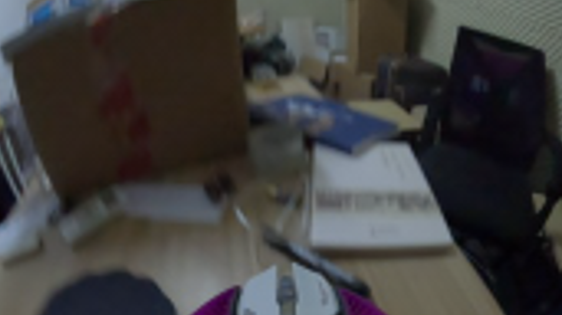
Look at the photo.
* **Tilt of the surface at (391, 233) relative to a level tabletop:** 3 degrees
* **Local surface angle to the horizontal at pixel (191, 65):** 89 degrees
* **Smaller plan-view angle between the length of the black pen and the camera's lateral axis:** 42 degrees
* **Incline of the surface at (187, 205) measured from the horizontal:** 1 degree
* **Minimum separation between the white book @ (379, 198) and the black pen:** 1.0 centimeters
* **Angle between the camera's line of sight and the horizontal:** 30 degrees
